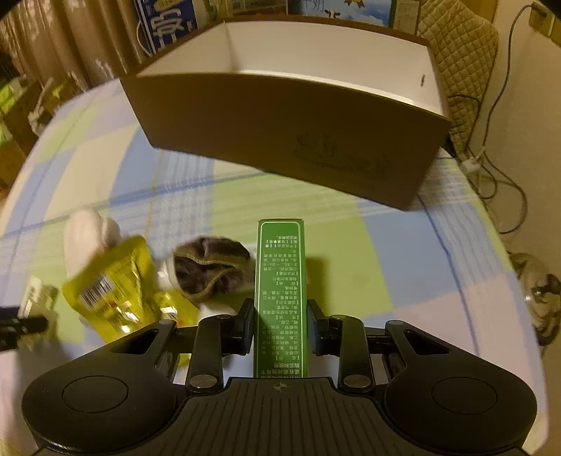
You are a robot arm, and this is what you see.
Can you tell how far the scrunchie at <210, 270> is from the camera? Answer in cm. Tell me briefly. From the viewpoint of this photo, the scrunchie at <210, 270> is 16.9 cm away.
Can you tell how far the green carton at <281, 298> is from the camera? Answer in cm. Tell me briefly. From the viewpoint of this photo, the green carton at <281, 298> is 12.3 cm away.
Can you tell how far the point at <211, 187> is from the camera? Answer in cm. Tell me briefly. From the viewpoint of this photo, the point at <211, 187> is 28.1 cm away.
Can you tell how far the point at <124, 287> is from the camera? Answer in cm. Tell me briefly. From the viewpoint of this photo, the point at <124, 287> is 17.0 cm away.
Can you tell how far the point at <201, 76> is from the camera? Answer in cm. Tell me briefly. From the viewpoint of this photo, the point at <201, 76> is 19.3 cm away.
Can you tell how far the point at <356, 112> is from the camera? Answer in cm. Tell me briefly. From the viewpoint of this photo, the point at <356, 112> is 17.7 cm away.
